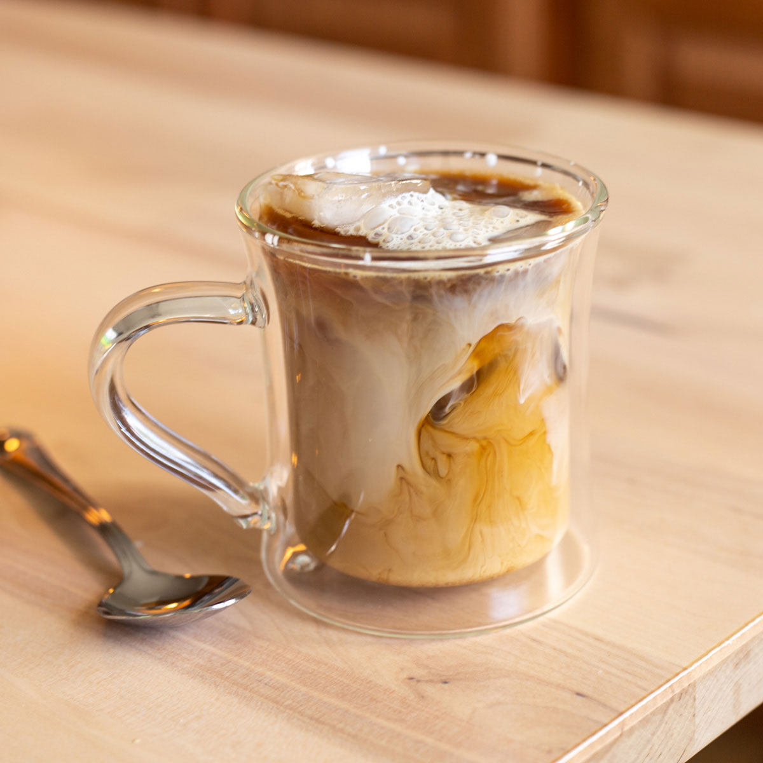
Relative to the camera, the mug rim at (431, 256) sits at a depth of 0.35 m.
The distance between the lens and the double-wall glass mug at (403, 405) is 0.37 m.
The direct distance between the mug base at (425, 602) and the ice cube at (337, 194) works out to 0.10 m.
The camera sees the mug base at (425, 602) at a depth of 0.39 m.
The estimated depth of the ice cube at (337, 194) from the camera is 0.38 m.
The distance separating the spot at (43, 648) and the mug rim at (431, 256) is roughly 0.14 m.
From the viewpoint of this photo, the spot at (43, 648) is 0.38 m away.
